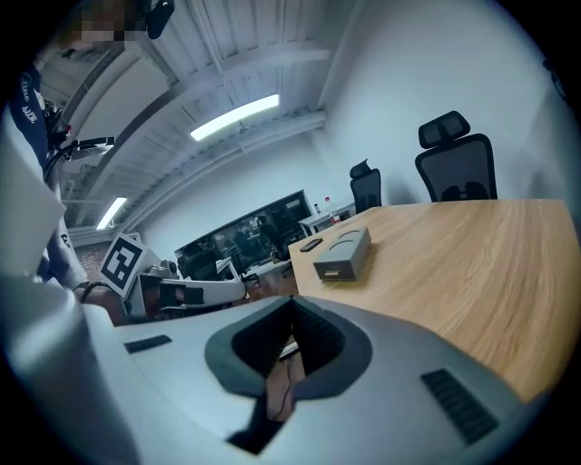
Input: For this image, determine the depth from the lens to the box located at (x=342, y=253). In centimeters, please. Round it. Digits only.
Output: 37
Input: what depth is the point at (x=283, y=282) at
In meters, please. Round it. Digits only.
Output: 2.20
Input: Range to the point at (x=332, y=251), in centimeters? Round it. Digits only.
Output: 43
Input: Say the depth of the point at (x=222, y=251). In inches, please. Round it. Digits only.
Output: 120
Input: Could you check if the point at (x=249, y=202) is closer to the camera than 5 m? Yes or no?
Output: Yes
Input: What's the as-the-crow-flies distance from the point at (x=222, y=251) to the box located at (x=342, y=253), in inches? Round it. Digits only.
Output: 127
